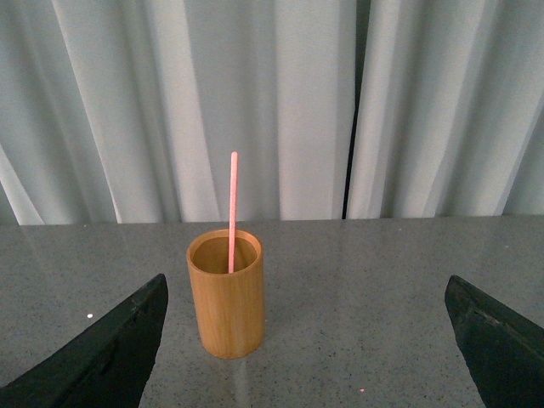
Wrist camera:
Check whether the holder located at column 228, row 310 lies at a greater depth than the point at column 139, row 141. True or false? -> false
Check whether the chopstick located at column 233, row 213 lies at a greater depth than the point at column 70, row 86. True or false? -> false
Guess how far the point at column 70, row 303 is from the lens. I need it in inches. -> 18.8 in
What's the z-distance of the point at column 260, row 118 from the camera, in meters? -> 0.592 m
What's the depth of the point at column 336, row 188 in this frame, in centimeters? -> 63.4 cm
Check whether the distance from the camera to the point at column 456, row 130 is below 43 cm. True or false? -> false
